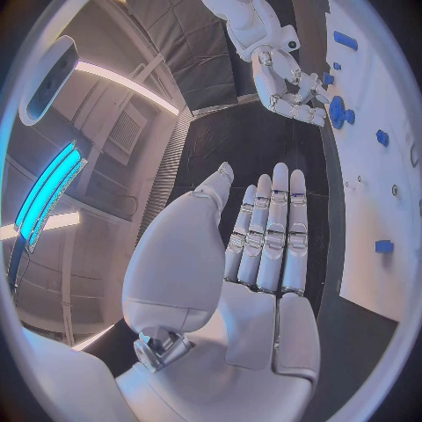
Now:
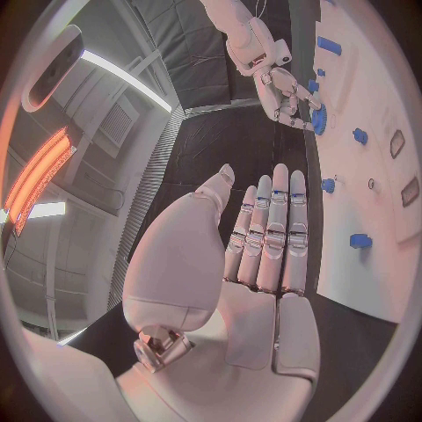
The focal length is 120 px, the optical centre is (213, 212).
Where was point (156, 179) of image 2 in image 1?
[168, 183]
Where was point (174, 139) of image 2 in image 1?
[183, 141]
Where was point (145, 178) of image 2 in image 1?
[157, 183]
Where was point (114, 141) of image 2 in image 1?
[124, 148]
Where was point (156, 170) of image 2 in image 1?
[168, 174]
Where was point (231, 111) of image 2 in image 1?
[239, 108]
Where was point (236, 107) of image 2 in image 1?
[244, 103]
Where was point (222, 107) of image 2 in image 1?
[230, 105]
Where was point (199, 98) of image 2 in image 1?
[206, 98]
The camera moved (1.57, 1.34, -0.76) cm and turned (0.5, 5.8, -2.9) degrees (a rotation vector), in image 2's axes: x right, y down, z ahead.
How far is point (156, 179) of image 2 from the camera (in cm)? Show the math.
In image 1: (168, 183)
Lens distortion: too large to triangulate
Depth ~ 119.1 cm
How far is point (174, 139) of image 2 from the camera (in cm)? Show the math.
In image 1: (183, 141)
Lens distortion: too large to triangulate
Depth ~ 125.7 cm
